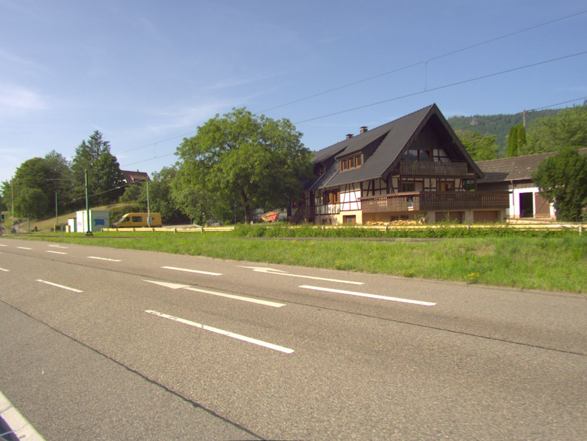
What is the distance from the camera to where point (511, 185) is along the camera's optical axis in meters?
32.2

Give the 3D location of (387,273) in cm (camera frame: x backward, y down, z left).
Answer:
(-918, 125, -229)

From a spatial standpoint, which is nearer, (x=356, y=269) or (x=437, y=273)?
(x=437, y=273)

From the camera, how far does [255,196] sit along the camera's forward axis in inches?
1416

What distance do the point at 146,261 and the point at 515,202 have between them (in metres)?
31.1

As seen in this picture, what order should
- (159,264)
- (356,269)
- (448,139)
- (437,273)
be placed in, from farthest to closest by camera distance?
(448,139), (159,264), (356,269), (437,273)

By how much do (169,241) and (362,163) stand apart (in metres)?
19.5

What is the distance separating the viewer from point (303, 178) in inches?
1651

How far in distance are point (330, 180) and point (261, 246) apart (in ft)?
72.9

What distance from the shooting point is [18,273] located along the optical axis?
29.8 feet

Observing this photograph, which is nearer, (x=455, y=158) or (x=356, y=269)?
(x=356, y=269)

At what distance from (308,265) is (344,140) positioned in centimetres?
3200

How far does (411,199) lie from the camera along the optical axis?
96.3 feet

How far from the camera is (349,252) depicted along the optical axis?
11075mm

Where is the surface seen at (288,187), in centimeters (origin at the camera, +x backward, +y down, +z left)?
(-3797, -330, 51)

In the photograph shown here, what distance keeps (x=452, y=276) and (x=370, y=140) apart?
25.2 m

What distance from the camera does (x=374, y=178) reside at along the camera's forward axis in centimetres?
3089

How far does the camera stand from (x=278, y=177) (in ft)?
113

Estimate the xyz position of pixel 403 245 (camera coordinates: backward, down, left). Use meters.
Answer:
(-10.79, 0.70, -3.15)

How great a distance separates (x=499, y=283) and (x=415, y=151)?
28398mm

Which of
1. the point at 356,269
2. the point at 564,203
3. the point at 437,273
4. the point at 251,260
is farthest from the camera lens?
the point at 564,203

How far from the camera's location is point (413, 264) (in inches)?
368

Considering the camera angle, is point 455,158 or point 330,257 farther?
point 455,158
